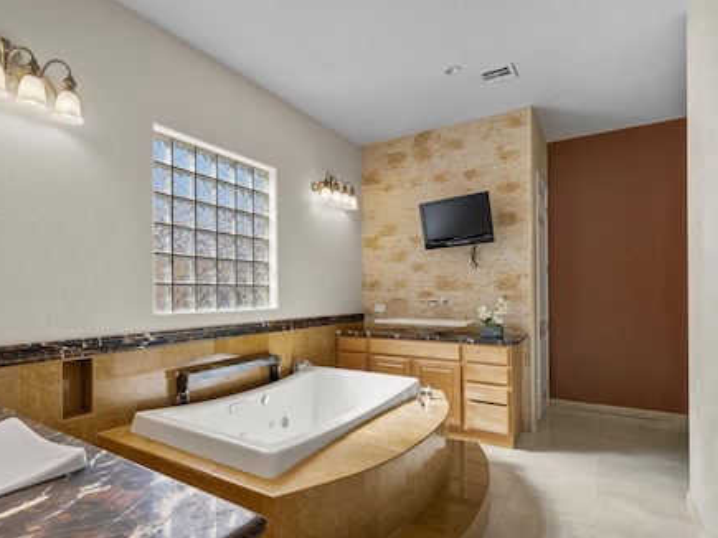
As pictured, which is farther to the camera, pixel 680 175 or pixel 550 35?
pixel 680 175

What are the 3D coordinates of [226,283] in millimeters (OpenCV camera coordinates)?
(-995, 105, 2933)

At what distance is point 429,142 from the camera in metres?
4.38

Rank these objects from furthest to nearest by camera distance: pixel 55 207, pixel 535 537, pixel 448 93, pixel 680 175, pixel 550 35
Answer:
pixel 680 175, pixel 448 93, pixel 550 35, pixel 535 537, pixel 55 207

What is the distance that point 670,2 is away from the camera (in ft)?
8.57

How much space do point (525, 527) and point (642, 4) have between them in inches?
118

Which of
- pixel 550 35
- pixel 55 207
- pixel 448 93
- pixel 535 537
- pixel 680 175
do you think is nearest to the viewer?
pixel 55 207

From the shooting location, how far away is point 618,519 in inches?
97.4

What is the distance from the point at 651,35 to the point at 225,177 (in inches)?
116

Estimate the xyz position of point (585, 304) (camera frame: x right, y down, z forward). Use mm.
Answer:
(2295, 380, 4601)

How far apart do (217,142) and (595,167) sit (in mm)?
3834

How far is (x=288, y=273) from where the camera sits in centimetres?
347

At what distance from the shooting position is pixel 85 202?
1975 millimetres

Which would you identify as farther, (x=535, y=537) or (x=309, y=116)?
(x=309, y=116)

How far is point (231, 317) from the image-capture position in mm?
2876

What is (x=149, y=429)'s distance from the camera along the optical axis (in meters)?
1.92

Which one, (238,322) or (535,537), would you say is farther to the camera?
(238,322)

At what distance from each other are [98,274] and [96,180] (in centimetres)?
50

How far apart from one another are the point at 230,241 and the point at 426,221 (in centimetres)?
201

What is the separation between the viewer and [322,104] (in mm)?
3640

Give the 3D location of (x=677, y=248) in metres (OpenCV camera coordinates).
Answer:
(2.92, -0.18, 4.26)

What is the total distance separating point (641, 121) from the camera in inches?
170

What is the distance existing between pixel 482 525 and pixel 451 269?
245 centimetres
